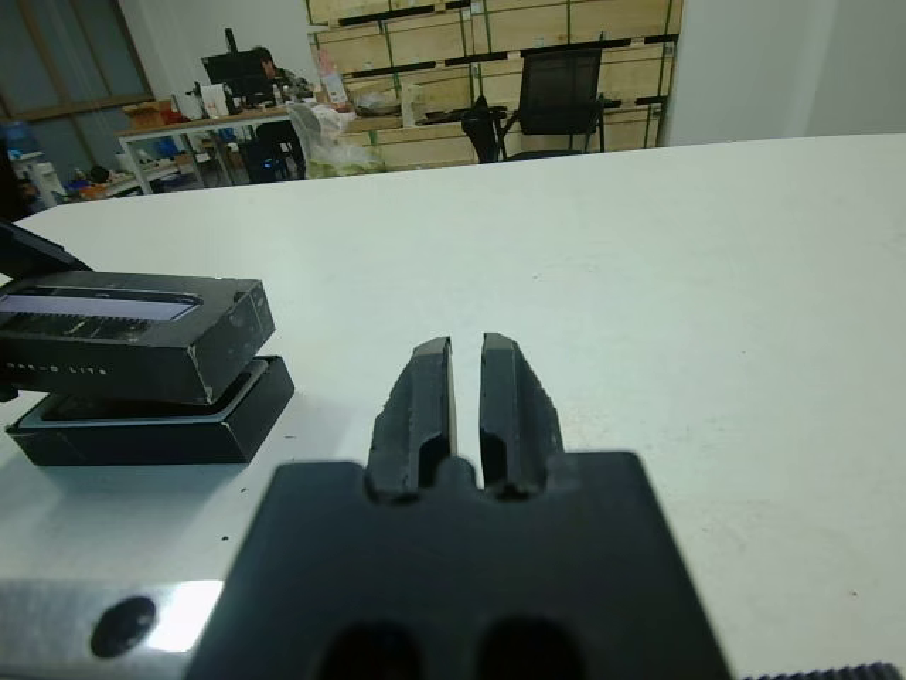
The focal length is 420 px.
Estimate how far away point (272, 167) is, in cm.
323.9
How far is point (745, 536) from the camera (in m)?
0.126
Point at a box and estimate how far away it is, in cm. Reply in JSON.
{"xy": [67, 431], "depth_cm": 16.9}
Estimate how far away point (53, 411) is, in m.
0.179
